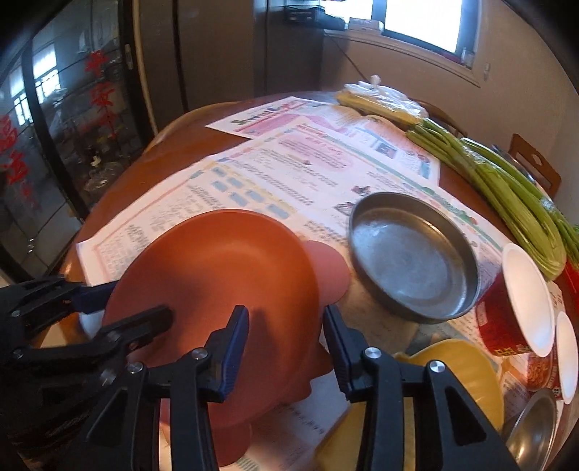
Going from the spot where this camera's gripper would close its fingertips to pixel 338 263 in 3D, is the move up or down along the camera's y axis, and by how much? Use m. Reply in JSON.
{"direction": "up", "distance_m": 0.030}

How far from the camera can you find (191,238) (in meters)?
0.152

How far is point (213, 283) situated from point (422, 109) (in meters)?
0.610

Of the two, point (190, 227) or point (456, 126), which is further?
point (456, 126)

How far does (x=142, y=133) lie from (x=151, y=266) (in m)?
1.765

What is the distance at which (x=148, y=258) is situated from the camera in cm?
13.8

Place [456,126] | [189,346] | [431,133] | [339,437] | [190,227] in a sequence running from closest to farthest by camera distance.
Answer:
[339,437] → [189,346] → [190,227] → [431,133] → [456,126]

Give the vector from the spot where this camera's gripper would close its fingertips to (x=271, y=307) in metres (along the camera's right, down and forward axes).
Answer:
(-0.011, -0.003, 0.007)

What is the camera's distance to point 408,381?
63 mm

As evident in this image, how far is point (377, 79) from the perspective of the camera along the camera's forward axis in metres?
0.383

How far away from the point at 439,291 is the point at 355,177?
6.27 inches

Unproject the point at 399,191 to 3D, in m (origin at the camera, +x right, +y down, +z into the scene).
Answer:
(0.135, -0.075, 0.237)

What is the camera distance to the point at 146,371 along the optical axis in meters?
0.063

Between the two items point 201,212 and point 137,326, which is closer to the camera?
point 137,326

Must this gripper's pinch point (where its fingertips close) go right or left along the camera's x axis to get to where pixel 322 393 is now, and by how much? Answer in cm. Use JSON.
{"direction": "right", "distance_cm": 2.1}

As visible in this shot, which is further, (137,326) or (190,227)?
(190,227)

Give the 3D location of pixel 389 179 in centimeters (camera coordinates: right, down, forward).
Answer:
(13.0, -9.4, 25.0)

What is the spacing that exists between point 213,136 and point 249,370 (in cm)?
33.1

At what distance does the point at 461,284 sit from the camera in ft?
0.520

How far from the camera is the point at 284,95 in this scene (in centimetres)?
47.1

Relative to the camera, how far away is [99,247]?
169mm

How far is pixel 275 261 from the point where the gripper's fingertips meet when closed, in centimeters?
3.7

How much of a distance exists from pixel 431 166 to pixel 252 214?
32.5 cm

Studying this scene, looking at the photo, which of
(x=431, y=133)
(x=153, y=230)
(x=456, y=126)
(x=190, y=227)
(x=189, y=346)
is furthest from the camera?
(x=456, y=126)

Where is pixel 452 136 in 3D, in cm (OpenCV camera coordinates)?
(30.8, -21.7, 28.5)

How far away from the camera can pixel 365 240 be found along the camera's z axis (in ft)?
0.611

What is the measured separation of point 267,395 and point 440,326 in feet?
0.452
